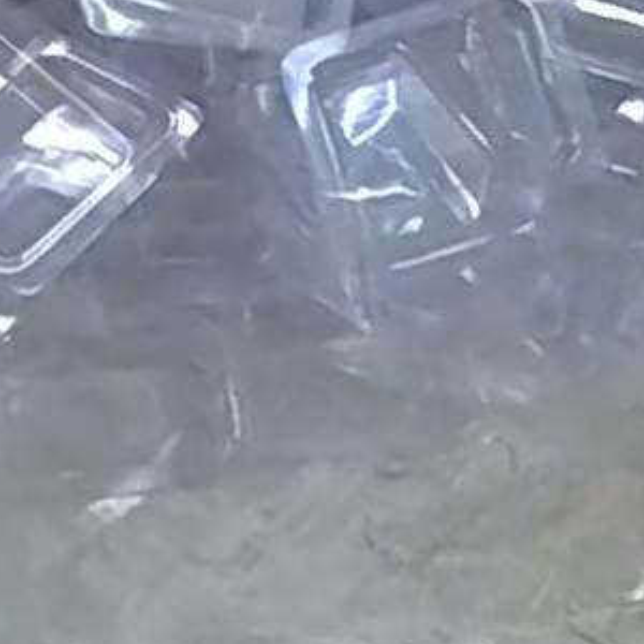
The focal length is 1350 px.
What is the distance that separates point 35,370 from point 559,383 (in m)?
0.183

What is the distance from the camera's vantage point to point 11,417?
46.3 cm

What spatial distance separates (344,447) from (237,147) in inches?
4.64

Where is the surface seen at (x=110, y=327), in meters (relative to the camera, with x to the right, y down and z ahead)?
(-0.076, 0.002, 0.483)

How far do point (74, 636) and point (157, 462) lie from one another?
0.066 meters

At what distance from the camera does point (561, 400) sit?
1.583 feet

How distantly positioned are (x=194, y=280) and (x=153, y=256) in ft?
0.057

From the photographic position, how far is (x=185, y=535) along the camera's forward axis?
439 millimetres

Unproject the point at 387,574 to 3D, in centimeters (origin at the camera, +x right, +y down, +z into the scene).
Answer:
(1.9, 7.7, 43.6)

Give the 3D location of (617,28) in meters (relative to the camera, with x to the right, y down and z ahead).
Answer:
(0.113, -0.113, 0.526)

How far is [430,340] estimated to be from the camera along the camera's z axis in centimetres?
49.5

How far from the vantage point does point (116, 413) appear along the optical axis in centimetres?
46.6

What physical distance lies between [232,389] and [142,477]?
0.151 ft

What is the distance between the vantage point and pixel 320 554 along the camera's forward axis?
438mm

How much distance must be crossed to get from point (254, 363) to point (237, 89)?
0.101m

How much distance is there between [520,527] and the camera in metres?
0.451

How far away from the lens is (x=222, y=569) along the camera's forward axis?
0.432 m

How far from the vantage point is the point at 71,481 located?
17.70 inches
